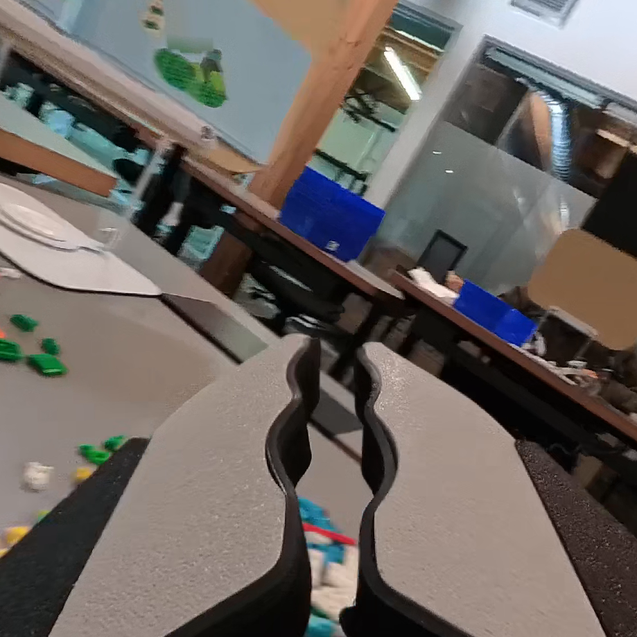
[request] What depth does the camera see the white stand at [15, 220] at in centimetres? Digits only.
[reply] 53.5
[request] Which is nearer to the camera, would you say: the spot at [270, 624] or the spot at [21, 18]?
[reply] spot at [270, 624]
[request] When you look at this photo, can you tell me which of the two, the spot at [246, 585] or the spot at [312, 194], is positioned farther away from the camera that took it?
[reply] spot at [312, 194]
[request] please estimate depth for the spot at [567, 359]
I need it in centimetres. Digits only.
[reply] 166.0
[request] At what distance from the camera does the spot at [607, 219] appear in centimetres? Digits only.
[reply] 153.8
